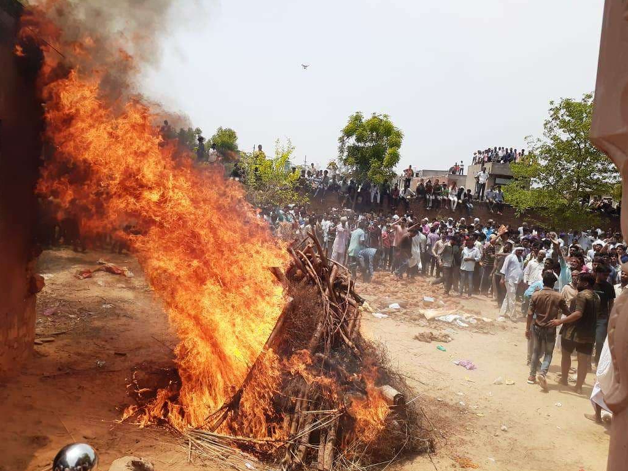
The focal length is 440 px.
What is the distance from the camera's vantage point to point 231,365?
5.58 meters

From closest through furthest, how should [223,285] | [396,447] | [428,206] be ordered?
[396,447] < [223,285] < [428,206]

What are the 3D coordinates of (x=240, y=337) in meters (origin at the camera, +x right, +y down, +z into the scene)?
(-0.95, 1.33, 5.68)

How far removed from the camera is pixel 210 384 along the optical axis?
18.3 feet

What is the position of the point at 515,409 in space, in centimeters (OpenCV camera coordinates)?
(310, 267, 670)

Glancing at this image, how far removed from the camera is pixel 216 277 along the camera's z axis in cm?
609

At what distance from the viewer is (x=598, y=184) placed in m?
20.5

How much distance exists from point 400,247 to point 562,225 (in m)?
11.6

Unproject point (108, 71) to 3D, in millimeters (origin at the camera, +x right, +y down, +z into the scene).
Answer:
(-2982, -2384, 6351)

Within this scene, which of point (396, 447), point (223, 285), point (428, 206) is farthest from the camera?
point (428, 206)

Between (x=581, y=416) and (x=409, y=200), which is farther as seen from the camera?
(x=409, y=200)

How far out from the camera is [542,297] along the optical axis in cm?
748

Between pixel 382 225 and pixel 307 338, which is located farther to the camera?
pixel 382 225

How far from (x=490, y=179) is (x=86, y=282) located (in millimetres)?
26056

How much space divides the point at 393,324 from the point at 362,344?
5.03m

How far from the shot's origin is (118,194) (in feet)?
20.8

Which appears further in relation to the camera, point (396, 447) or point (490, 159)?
point (490, 159)

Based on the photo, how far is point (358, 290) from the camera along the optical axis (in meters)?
14.1

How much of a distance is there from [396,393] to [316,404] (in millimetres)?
964

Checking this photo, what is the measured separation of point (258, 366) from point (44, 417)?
2374mm

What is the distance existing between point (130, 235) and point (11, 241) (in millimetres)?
1420

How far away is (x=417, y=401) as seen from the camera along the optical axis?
6208 mm

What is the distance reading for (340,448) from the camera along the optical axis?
4.81 metres
